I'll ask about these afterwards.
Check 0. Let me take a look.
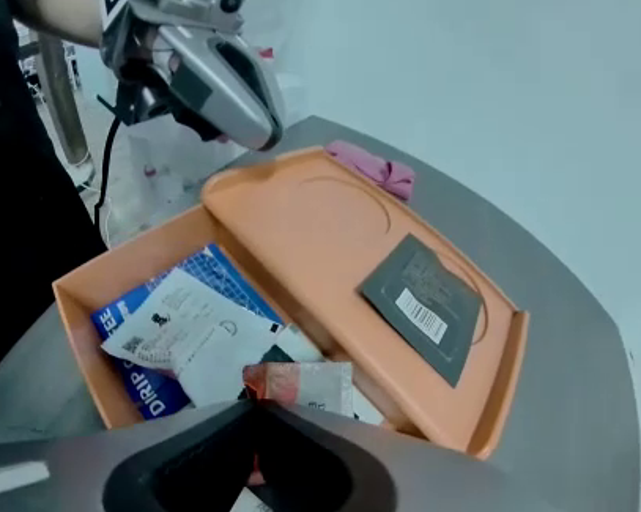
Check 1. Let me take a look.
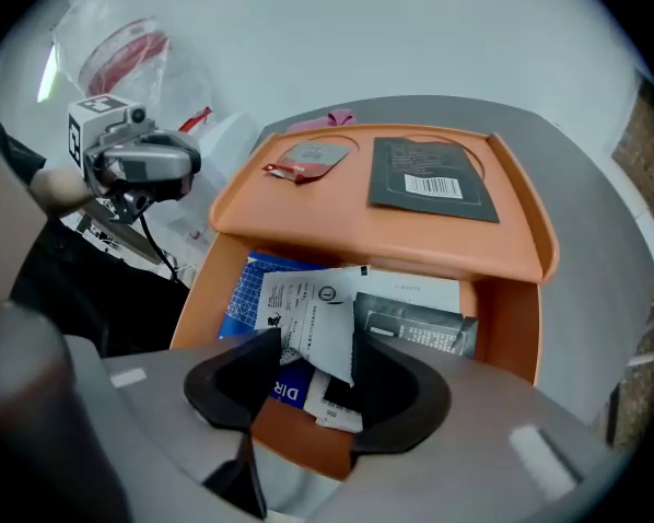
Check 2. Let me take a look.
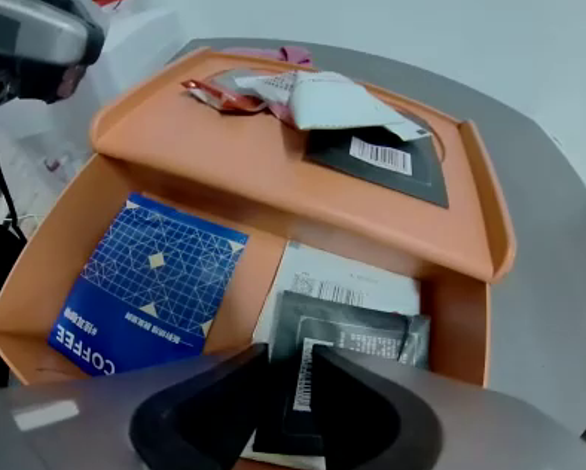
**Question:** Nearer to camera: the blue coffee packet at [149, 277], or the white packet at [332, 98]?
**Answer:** The white packet.

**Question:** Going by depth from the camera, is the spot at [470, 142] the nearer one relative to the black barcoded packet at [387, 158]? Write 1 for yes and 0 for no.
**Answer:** 0

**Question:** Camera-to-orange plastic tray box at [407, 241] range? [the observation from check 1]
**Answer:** 79 mm.

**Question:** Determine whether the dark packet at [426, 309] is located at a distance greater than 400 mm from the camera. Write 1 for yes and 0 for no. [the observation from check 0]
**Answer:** 0

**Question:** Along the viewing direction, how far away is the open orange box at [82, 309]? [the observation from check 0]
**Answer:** 118 mm.

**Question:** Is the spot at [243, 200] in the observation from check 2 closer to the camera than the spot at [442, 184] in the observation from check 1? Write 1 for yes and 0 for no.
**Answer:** 0

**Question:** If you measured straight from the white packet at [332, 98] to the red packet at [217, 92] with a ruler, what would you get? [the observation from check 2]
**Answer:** 75 mm.

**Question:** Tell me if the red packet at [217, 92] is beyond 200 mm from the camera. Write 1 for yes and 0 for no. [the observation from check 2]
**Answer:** 0

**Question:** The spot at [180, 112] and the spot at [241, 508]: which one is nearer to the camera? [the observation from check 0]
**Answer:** The spot at [241, 508].

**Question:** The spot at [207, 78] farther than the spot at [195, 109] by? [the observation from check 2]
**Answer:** 21 mm.

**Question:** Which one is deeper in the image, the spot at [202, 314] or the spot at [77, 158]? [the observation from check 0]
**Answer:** The spot at [77, 158].

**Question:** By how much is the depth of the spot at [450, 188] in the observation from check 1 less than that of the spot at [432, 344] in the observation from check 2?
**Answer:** 39 mm.

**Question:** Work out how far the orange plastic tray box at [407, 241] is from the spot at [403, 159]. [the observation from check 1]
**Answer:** 68 mm.

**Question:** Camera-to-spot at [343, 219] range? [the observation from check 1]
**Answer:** 94 mm.

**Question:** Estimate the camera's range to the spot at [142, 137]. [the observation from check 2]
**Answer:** 110 mm.

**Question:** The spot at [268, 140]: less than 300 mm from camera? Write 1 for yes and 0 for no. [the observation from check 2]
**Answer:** 1

